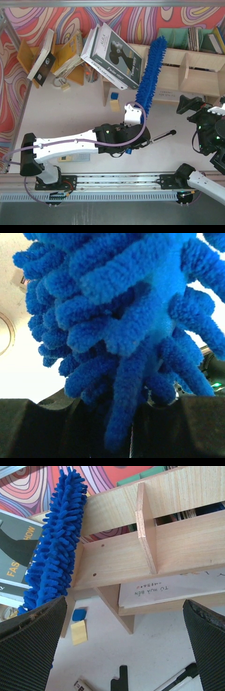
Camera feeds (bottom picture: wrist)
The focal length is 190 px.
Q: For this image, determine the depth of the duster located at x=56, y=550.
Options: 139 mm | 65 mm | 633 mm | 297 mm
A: 297 mm
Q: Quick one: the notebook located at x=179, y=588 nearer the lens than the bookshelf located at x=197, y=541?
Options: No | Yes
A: No
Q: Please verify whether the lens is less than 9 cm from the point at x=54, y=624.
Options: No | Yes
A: No
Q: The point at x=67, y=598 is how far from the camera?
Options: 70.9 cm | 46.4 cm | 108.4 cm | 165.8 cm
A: 70.9 cm
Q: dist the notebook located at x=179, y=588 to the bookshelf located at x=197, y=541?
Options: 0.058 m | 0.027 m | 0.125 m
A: 0.125 m
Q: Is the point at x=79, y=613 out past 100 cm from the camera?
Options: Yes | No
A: No
